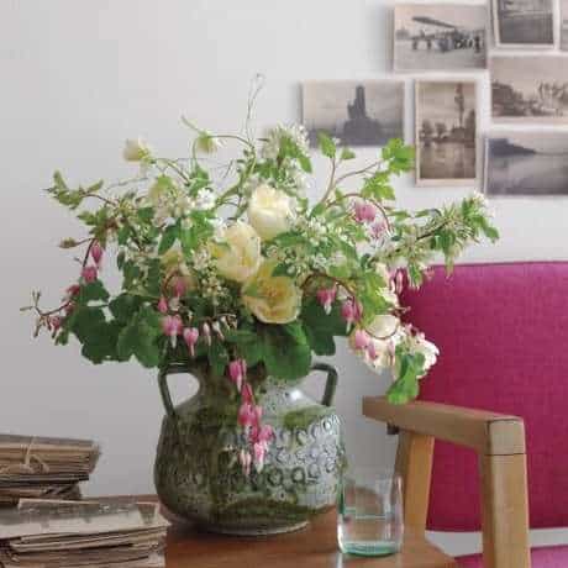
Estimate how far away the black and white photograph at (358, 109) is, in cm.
179.3
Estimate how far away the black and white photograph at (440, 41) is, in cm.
182.6
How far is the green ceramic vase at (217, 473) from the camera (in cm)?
121.8
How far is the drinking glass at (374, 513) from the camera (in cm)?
117.9
